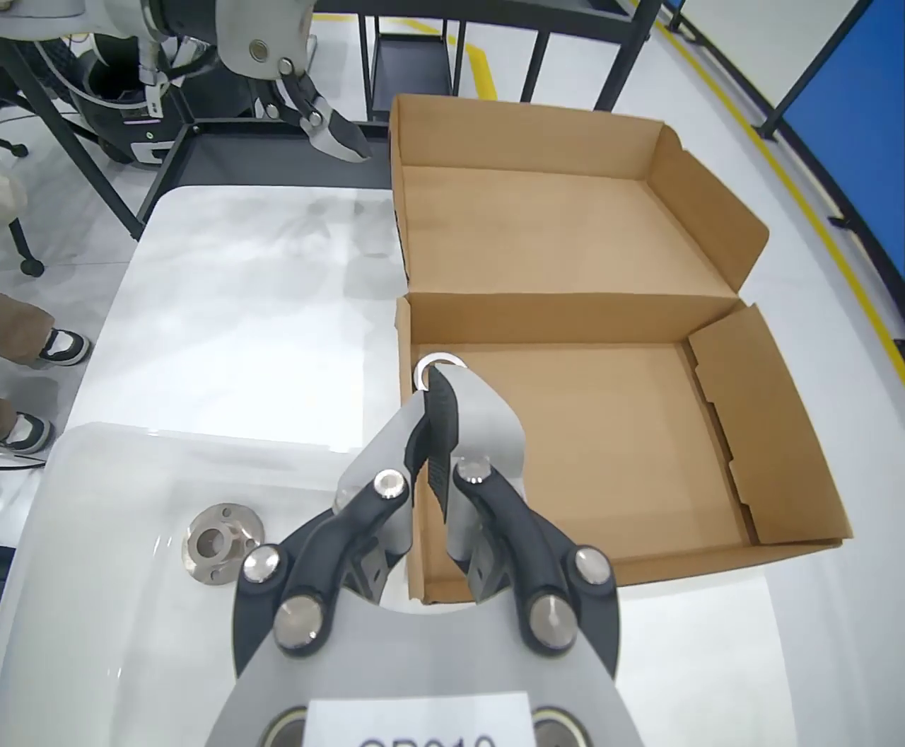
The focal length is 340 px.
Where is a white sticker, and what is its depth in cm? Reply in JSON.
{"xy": [421, 722], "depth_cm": 4.6}
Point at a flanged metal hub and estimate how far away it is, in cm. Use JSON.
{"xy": [222, 541], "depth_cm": 23.9}
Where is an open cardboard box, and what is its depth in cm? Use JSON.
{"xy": [600, 438], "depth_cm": 30.1}
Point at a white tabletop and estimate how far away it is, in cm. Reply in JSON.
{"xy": [233, 317], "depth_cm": 32.5}
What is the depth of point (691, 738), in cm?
21.5
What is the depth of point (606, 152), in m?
0.375
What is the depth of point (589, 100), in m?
1.699
